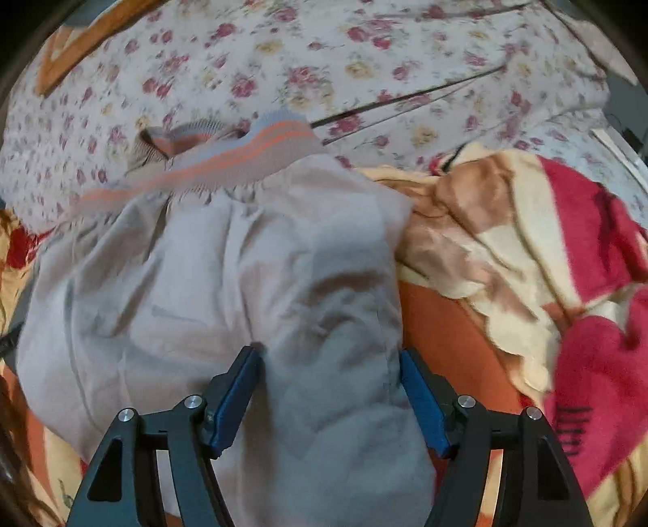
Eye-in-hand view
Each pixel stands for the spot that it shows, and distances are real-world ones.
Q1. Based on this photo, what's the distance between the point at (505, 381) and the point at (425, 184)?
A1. I get 19.5 centimetres.

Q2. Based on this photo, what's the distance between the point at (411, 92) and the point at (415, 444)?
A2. I get 29.0 centimetres.

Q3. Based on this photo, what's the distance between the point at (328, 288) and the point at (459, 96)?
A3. I get 25.8 centimetres.

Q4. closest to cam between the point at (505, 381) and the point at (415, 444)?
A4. It's the point at (415, 444).

